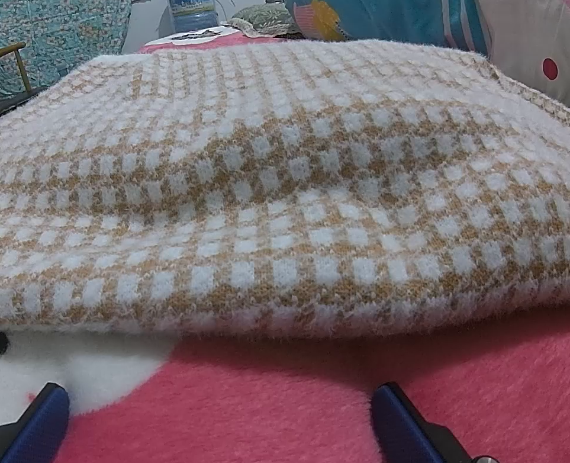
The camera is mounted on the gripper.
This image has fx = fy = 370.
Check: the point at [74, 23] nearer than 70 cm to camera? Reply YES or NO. NO
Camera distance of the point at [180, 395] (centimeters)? 12.2 cm
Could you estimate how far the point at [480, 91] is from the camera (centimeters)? 20.6 cm
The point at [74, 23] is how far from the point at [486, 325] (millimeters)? 2402 mm
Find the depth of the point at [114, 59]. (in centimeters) 29.2 cm
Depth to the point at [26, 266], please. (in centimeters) 12.9 cm
